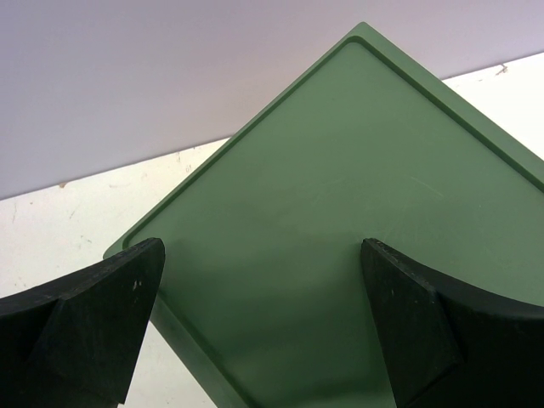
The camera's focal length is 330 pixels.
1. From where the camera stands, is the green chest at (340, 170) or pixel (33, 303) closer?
pixel (33, 303)
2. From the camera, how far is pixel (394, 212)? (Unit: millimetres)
approx. 149 mm
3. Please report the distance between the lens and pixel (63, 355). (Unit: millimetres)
approx. 80 mm
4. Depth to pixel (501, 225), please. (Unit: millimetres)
approx. 143 mm
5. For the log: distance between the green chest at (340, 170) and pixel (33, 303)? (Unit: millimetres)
approx. 123 mm
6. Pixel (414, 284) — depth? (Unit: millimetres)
approx. 94 mm
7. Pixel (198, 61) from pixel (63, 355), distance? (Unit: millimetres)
approx. 244 mm
